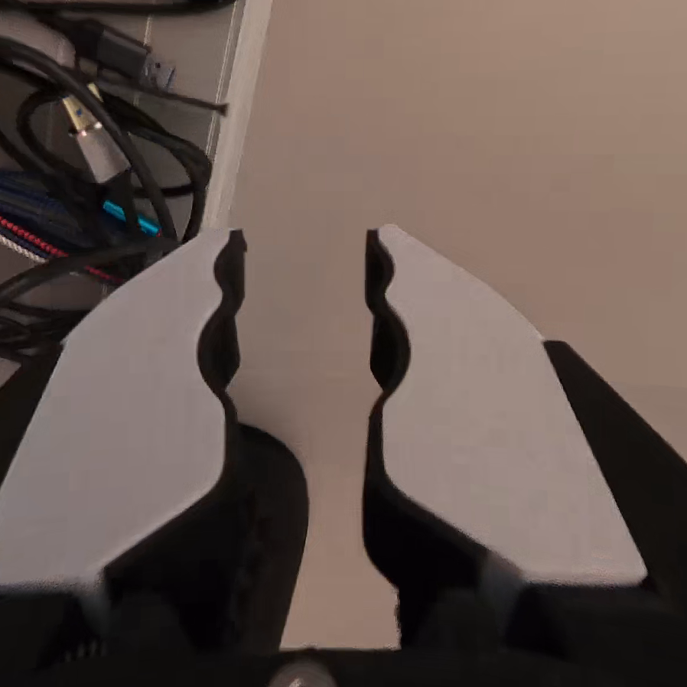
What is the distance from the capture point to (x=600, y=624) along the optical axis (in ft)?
0.211

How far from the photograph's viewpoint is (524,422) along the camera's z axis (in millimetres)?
84

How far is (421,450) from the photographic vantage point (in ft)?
0.262

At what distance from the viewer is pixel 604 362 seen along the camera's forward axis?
0.316 meters

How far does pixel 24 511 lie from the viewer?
7.1cm

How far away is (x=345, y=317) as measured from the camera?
11.67 inches

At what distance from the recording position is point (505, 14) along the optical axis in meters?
0.255

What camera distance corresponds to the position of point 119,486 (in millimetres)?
74

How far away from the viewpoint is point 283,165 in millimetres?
269
